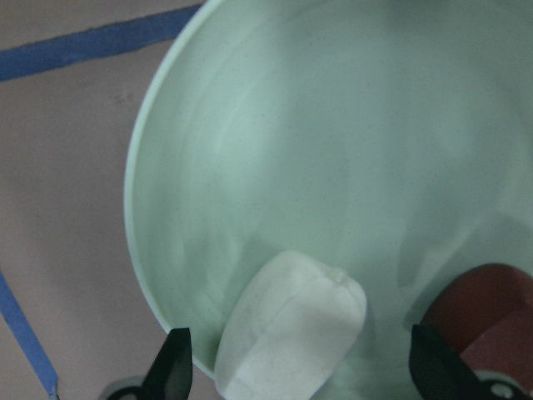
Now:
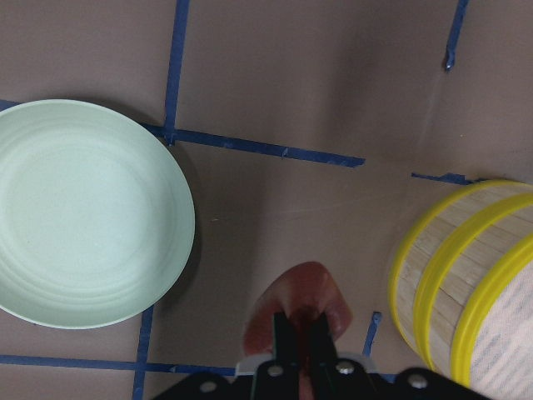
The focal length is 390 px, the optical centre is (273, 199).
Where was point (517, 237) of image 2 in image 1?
out of view
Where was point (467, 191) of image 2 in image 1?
out of view
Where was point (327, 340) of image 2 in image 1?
on the gripper
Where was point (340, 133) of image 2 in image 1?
out of view
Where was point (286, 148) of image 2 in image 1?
out of view
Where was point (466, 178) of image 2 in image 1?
out of view
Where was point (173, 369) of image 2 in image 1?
out of view
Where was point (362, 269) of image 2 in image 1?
out of view
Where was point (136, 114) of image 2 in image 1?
out of view
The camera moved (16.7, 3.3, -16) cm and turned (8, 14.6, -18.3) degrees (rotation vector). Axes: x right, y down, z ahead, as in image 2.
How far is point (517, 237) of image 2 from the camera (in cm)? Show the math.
In image 1: out of view, so can't triangulate
Depth: about 29.8 cm
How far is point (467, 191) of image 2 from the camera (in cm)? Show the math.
In image 1: out of view, so can't triangulate
Depth: about 38.4 cm
